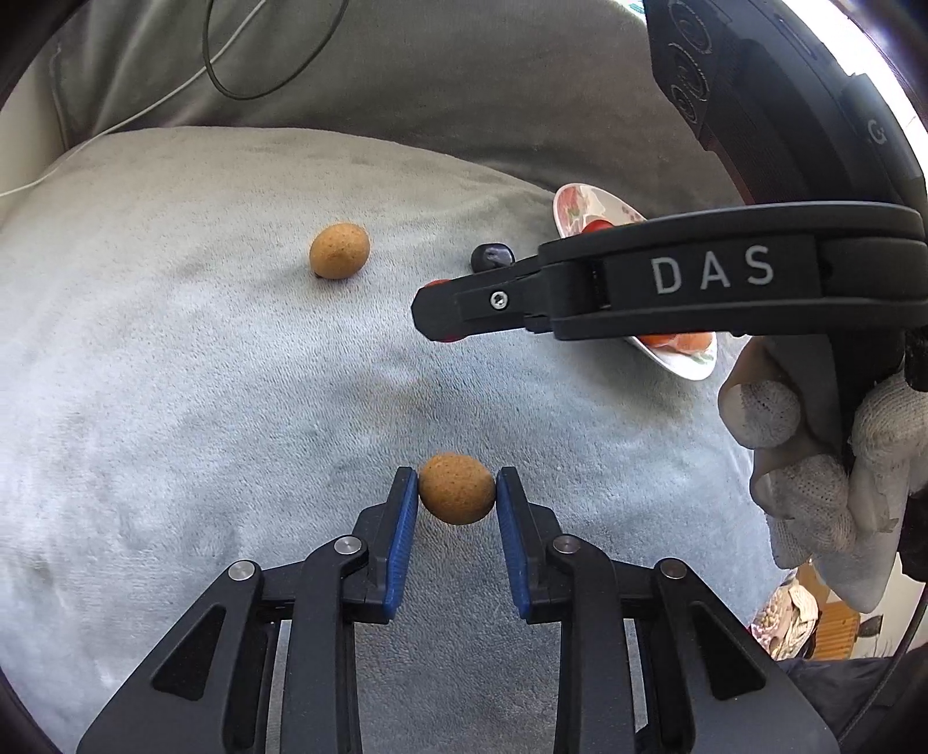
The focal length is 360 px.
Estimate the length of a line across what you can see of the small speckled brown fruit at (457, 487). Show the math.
Physical size ≈ 2.5 cm
Edges: (457, 453), (457, 525)
Size in pixels = 525 - 453 = 72 px
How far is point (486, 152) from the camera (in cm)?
26.6
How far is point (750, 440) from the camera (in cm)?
7.7
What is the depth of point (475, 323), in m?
0.10
